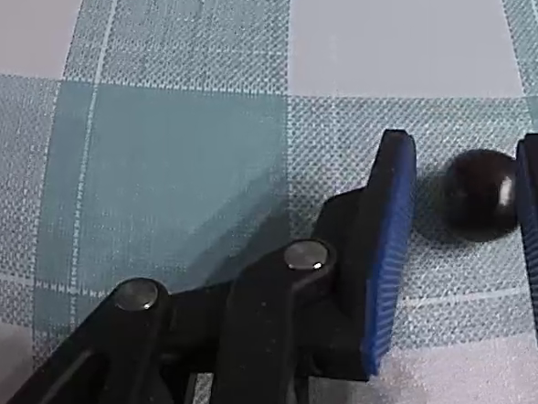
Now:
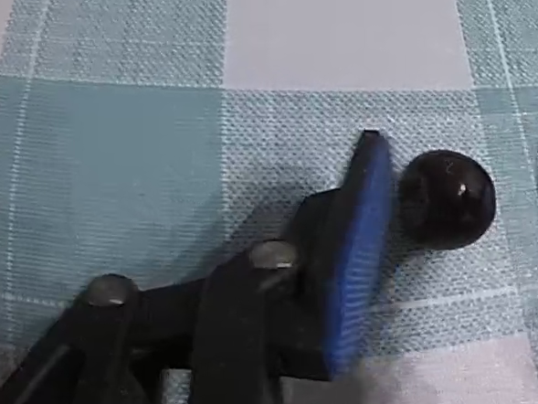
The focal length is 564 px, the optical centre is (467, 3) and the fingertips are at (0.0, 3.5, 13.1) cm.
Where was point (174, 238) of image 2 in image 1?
[232, 235]
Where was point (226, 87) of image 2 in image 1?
[290, 93]
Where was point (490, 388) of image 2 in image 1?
[528, 379]
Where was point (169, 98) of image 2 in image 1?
[235, 103]
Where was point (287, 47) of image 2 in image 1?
[348, 56]
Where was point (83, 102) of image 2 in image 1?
[151, 106]
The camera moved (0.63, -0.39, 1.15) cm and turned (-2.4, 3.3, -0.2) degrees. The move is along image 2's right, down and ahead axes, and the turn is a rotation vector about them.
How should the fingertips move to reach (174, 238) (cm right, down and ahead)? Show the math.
Same point in image 1: (232, 235)
Lens distortion: too large to triangulate
Depth by eye ≈ 12.2 cm
Right of the camera ≈ -7.6 cm
Down from the camera ≈ 6.1 cm
From the fingertips = (right, down, depth) - fingertips = (-7.6, 6.1, 12.2) - (0.0, 3.5, 13.1) = (-7.6, 2.6, -0.9) cm
Between the fingers? no
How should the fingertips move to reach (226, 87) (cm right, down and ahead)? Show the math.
Same point in image 1: (290, 93)
Lens distortion: too large to triangulate
Depth by eye ≈ 15.2 cm
Right of the camera ≈ -7.0 cm
Down from the camera ≈ 2.4 cm
From the fingertips = (right, down, depth) - fingertips = (-7.0, 2.4, 15.2) - (0.0, 3.5, 13.1) = (-7.0, -1.1, 2.1) cm
Between the fingers? no
